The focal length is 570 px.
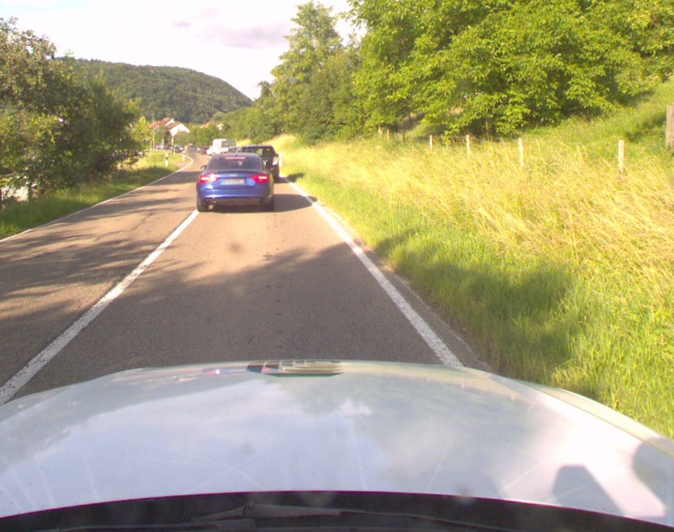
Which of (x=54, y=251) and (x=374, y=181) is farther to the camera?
(x=374, y=181)

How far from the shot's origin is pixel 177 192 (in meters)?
19.0

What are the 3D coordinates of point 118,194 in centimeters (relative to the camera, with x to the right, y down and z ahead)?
(-724, -227, 1832)

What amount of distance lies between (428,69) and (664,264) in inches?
531

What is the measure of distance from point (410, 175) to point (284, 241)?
487 centimetres

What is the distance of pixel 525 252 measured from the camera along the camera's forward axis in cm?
784

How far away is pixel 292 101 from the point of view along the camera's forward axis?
49519 millimetres

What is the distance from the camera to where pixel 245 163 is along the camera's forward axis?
41.1ft

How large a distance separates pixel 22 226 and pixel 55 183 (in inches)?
329

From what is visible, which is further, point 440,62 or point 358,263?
point 440,62

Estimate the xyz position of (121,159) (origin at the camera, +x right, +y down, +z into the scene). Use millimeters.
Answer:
(-10528, -4968, 26661)

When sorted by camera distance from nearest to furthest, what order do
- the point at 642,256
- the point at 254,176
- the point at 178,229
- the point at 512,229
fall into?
the point at 642,256 < the point at 512,229 < the point at 178,229 < the point at 254,176

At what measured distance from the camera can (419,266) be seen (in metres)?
7.01

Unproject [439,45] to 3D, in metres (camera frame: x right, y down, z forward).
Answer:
(3.99, -8.40, 21.56)

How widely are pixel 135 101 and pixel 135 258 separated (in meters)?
21.4

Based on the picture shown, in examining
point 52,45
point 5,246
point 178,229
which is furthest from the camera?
point 52,45

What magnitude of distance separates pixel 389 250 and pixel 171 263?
114 inches

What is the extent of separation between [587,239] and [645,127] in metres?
12.2

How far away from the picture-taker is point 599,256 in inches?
253

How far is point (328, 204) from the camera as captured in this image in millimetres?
14941

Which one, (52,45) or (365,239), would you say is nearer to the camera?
(365,239)

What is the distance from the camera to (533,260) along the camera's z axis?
6.54 metres

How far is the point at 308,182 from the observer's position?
70.1 ft
